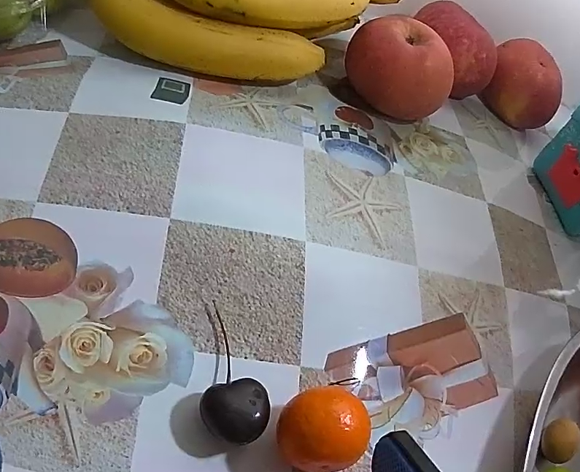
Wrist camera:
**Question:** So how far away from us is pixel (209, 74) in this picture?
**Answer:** 26.8 centimetres

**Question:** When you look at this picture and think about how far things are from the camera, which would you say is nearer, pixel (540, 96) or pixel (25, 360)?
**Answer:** pixel (25, 360)

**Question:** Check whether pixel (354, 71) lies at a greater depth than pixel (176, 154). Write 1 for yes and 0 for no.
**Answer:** 1

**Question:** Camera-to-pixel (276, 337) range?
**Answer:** 19.7 centimetres

